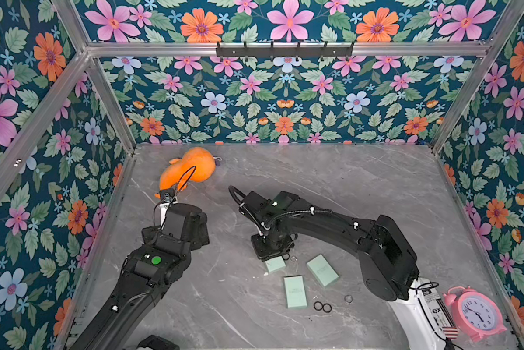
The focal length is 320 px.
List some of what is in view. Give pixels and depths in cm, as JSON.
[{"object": "mint green box lid", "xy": [295, 293], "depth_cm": 85.6}, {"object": "pink alarm clock", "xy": [476, 313], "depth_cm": 81.6}]
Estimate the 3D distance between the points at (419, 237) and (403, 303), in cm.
47.7
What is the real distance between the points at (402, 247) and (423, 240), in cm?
47.6
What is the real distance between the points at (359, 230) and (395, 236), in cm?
6.3
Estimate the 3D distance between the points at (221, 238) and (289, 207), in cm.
38.5
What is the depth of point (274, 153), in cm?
121.0
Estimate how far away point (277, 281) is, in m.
0.898
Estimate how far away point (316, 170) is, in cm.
115.4
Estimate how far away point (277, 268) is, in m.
0.895
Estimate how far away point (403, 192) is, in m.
1.097
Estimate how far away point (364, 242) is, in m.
0.551
